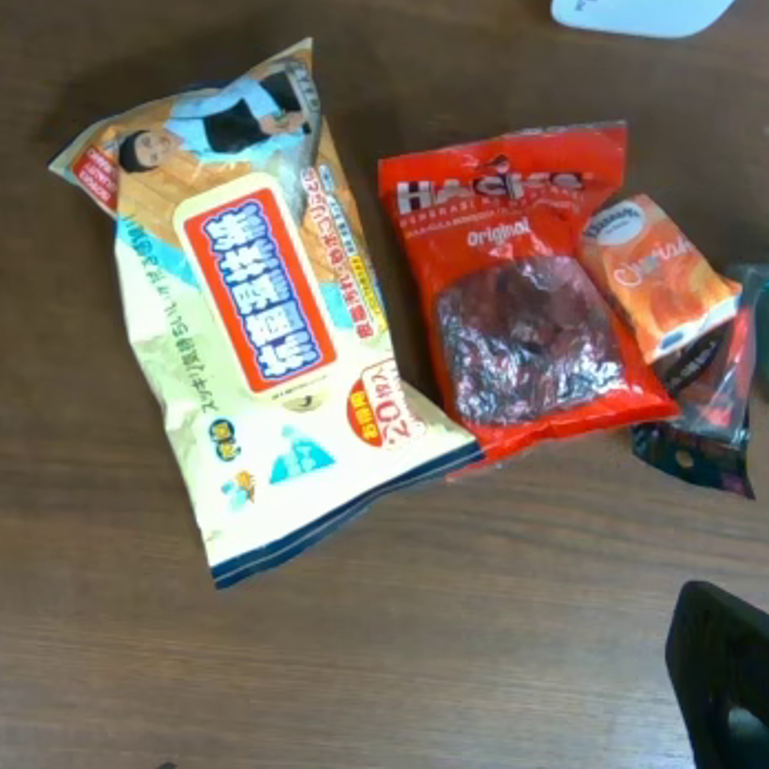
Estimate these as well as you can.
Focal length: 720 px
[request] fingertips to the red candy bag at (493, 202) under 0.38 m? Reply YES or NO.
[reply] YES.
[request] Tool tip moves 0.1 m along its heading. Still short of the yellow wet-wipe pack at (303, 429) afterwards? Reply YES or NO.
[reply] YES.
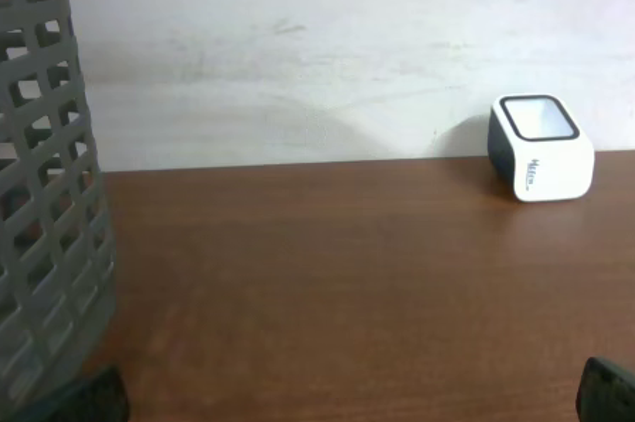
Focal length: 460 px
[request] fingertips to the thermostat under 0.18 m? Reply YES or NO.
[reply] NO.
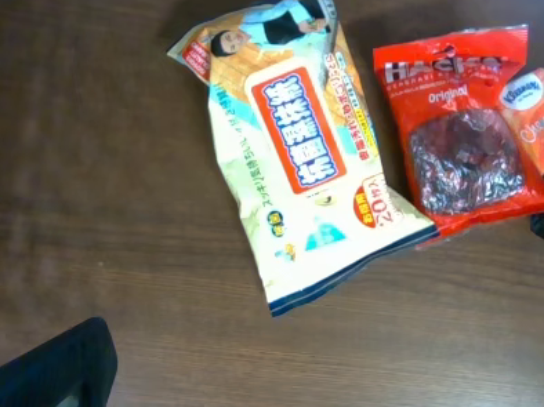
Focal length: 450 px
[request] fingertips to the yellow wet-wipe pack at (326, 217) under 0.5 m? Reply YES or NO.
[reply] YES.
